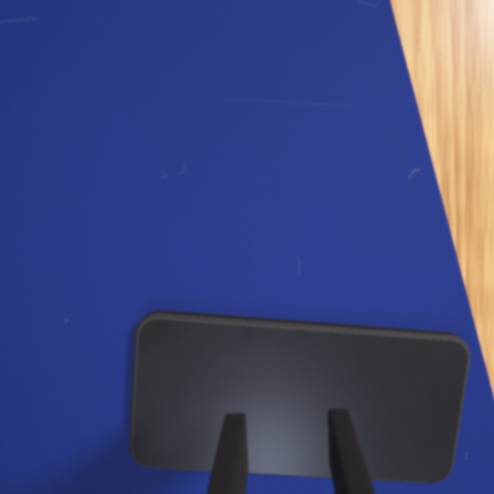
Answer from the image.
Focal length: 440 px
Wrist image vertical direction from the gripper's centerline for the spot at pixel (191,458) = Down
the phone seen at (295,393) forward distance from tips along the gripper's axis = 5.7 centimeters
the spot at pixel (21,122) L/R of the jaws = Left
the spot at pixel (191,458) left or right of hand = Left
